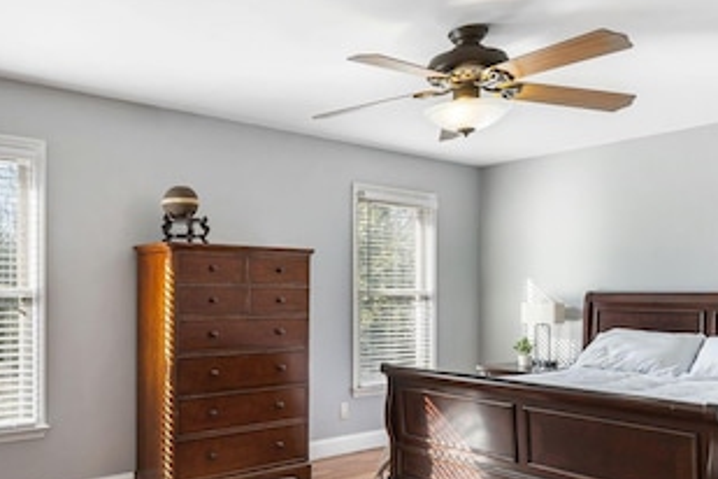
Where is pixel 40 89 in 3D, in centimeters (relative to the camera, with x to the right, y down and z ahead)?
(-182, -87, 351)

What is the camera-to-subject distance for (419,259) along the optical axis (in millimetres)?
5919

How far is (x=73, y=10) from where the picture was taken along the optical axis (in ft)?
8.72

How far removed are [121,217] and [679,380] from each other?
143 inches

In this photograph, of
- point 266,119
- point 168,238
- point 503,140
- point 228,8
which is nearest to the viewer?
point 228,8

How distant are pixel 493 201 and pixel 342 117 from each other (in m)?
2.32

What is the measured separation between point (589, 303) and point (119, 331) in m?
3.69

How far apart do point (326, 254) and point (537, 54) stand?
2.64m

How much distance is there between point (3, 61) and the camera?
3130 mm

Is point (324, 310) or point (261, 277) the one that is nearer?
point (261, 277)

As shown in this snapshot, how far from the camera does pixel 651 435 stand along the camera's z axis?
3.10 metres

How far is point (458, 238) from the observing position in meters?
6.27

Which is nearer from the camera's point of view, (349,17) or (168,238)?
(349,17)

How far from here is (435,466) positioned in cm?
385

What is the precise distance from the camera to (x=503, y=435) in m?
3.59

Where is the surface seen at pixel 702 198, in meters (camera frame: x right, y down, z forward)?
(2.31, -0.25, 5.30)

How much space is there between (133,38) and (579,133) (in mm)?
3515

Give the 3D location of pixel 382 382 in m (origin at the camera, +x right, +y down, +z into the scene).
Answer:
(0.15, 1.16, 5.38)

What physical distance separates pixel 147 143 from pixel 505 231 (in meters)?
3.49

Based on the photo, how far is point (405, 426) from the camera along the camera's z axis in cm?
404

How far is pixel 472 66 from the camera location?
2.98 meters

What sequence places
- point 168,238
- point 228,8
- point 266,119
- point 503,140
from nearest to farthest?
point 228,8, point 168,238, point 266,119, point 503,140
